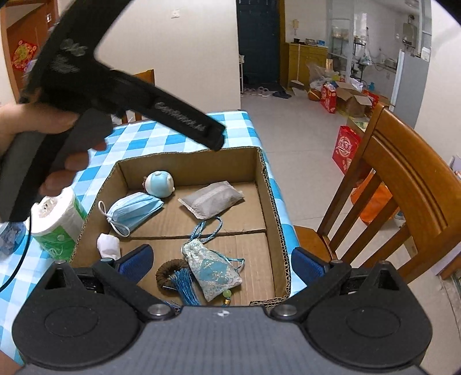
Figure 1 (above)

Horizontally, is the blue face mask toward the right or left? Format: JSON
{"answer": "left"}

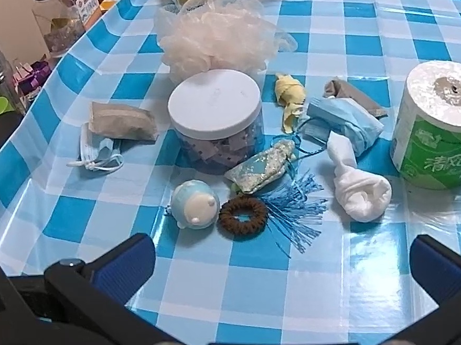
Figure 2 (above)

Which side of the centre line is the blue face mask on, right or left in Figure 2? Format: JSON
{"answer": "right"}

